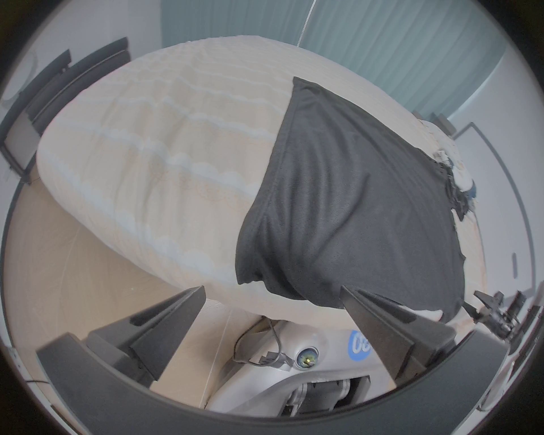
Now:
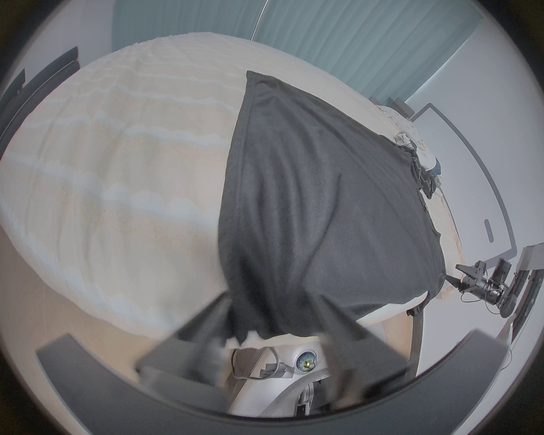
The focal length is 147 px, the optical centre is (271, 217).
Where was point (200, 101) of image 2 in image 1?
[252, 100]
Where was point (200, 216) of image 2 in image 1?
[246, 187]
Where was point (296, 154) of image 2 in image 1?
[330, 152]
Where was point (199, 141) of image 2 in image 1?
[250, 132]
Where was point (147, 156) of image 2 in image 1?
[207, 137]
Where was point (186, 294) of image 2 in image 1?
[223, 242]
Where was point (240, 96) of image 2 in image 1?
[286, 99]
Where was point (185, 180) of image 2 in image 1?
[237, 159]
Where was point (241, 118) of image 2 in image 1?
[286, 118]
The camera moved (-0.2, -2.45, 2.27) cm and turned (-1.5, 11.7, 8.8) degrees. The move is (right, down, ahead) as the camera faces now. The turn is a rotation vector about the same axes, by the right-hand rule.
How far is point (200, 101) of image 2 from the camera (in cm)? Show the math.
Same point in image 1: (252, 100)
Lens distortion: too large to triangulate
Depth by eye: about 15.2 cm
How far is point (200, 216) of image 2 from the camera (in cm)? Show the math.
Same point in image 1: (246, 187)
Lens distortion: small
Corrected for the turn = (246, 187) rotated by (1.5, -11.7, -8.8) degrees = (208, 188)
Parallax in y = 188 - 216 = -28 px
Pixels from centre = 188 - 217 = -29 px
Depth = (focal length * move down - pixels from centre * move ahead) / parallax = (147 * (-2.45) - (-29) * 2.27) / (-28) = (-360.15 - (-65.83)) / (-28) = -294.32 / (-28) = 10.5 cm
